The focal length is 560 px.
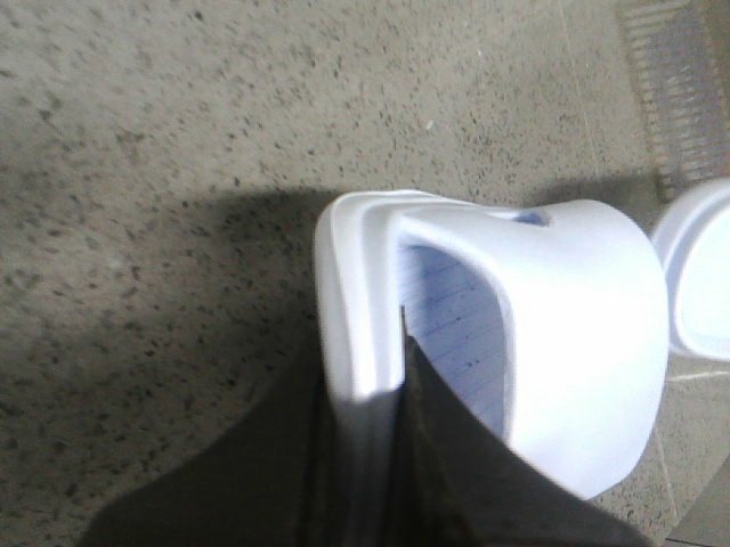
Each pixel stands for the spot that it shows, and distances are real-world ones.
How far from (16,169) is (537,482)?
13.1 centimetres

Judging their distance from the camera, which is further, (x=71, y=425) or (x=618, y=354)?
(x=618, y=354)

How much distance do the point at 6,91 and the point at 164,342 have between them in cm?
7.2

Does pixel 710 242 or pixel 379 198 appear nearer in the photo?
pixel 379 198

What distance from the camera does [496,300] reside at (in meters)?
0.16

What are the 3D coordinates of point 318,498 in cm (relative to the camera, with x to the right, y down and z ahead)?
(-0.7, 3.5, 7.8)

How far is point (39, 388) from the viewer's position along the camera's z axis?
0.13 m

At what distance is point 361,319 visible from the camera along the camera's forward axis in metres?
0.11

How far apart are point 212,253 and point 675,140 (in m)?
0.43

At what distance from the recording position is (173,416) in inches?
5.81

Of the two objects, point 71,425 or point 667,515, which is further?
point 667,515

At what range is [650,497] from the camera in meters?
0.32

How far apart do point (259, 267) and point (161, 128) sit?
0.05 m

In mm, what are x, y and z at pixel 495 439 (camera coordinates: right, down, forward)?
(19, 28, 81)

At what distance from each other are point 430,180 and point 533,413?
4.46 inches

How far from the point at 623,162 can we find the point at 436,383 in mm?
334

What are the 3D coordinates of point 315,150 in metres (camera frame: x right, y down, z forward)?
(-0.018, -0.034, 0.197)

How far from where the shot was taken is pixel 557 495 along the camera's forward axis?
0.07m

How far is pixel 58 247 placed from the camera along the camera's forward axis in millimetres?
137

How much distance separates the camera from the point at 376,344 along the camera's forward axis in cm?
10.6

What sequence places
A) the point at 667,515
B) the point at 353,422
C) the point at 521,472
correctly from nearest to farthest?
the point at 521,472, the point at 353,422, the point at 667,515

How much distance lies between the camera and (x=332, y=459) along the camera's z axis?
0.10 meters

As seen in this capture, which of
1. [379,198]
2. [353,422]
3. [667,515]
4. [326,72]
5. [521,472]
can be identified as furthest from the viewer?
[667,515]
